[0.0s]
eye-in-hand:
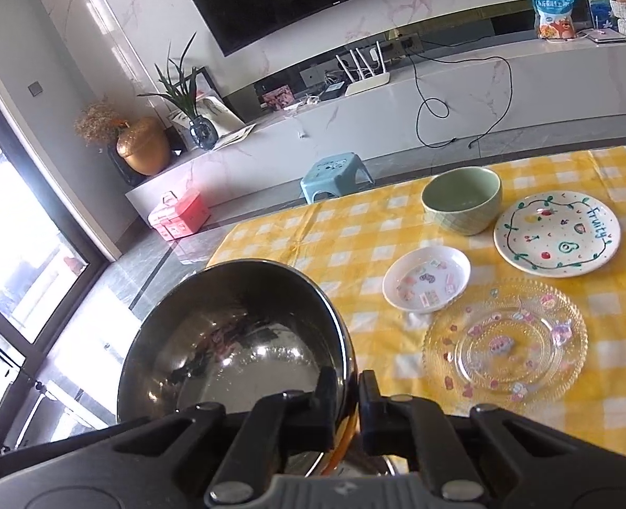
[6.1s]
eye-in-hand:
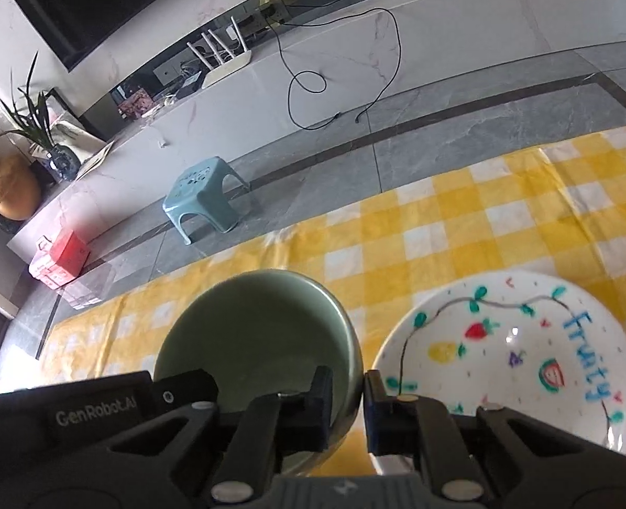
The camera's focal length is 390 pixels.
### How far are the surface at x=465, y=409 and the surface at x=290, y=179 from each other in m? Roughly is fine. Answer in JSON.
{"value_m": 1.0}

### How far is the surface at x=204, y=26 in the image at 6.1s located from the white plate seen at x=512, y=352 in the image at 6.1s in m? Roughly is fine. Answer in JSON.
{"value_m": 1.4}

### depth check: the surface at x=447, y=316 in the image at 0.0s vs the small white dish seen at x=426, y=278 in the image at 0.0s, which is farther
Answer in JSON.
{"value": "small white dish seen at x=426, y=278 in the image at 0.0s"}

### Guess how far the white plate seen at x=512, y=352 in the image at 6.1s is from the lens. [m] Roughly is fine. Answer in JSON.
{"value_m": 0.2}

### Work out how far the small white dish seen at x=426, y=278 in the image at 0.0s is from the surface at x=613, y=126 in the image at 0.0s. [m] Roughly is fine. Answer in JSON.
{"value_m": 1.3}

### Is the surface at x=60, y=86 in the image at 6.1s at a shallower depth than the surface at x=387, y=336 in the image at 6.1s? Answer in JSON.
{"value": false}

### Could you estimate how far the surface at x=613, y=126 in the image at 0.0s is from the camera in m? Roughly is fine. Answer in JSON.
{"value_m": 1.1}

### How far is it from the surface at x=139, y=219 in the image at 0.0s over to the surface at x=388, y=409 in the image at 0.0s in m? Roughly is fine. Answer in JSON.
{"value_m": 2.6}

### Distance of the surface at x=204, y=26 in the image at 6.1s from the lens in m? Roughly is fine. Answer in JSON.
{"value_m": 1.2}

